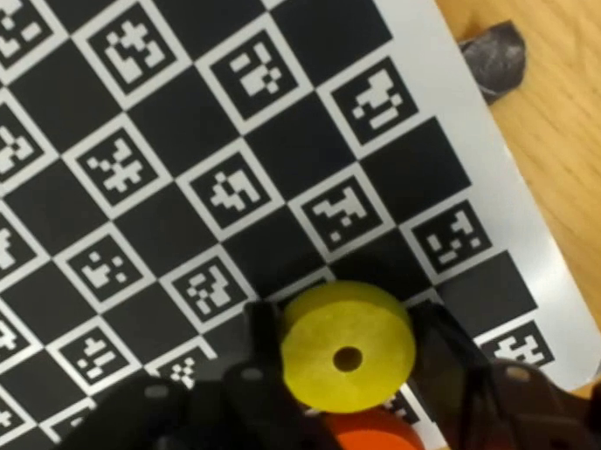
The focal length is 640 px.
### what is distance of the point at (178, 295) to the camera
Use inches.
6.6 in

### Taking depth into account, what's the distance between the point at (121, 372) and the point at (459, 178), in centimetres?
10.5 cm

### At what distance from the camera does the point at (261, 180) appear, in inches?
6.2 in

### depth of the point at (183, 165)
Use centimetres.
15.5 cm

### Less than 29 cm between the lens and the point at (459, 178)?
Yes

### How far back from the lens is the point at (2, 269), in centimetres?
16.3 cm

